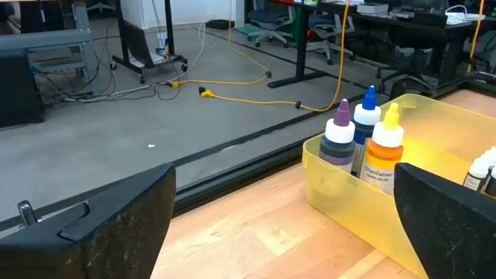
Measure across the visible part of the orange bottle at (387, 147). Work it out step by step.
Real size ~ 3.2 cm
Edge pixels: (368, 142), (402, 151)
Size in the image = sqrt((402 - 368)**2 + (151 - 142)**2) = 35 px
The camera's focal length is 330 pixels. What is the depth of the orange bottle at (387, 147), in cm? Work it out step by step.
Depth = focal length * real size / size in the image = 330 * 3.2 / 35 = 30.2 cm
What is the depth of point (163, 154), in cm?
189.3
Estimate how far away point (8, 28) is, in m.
2.378
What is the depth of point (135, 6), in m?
3.366
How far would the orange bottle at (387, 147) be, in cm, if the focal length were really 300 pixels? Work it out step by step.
Depth = focal length * real size / size in the image = 300 * 3.2 / 35 = 27.4 cm
